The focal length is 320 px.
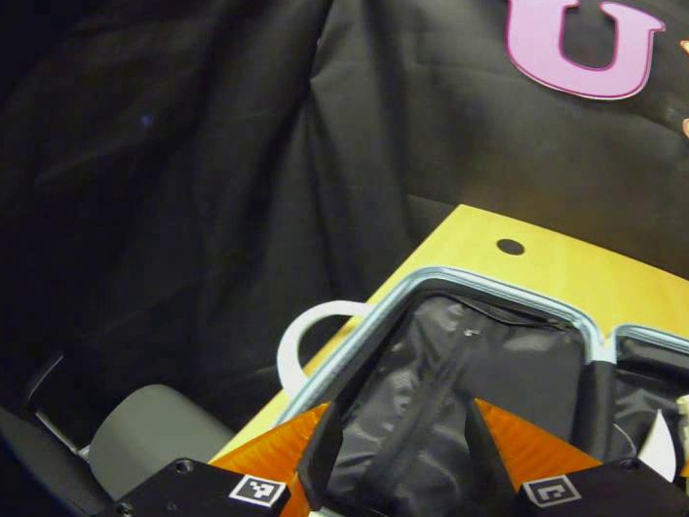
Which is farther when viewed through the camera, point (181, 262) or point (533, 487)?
point (181, 262)

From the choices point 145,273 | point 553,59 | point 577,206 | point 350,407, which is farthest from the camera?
point 145,273

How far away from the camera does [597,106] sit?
1.195ft

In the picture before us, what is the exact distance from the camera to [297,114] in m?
0.64

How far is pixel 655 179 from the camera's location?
35.3 cm

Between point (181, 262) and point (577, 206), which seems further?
point (181, 262)

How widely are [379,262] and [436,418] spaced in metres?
0.66

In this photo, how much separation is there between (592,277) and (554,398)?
338mm

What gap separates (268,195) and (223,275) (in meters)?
0.23

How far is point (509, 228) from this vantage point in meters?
0.56

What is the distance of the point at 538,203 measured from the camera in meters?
0.55

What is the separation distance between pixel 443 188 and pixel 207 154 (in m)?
0.52

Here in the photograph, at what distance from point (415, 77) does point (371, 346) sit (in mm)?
612

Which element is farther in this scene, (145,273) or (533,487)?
(145,273)

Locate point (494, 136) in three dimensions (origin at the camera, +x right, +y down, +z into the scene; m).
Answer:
(0.287, -0.288, 0.531)

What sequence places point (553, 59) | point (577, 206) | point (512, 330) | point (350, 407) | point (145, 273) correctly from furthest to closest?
point (145, 273) → point (577, 206) → point (553, 59) → point (512, 330) → point (350, 407)

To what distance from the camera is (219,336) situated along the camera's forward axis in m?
0.73

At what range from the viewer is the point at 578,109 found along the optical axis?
15.54 inches

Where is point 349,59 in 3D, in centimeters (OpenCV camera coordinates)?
(-1.8, -50.7, 56.9)

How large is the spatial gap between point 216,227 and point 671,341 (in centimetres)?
79.9

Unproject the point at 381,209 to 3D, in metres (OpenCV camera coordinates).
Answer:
(0.089, -0.139, 0.759)

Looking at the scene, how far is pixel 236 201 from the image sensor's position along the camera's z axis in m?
0.64

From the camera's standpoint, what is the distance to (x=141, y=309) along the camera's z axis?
1.891 feet
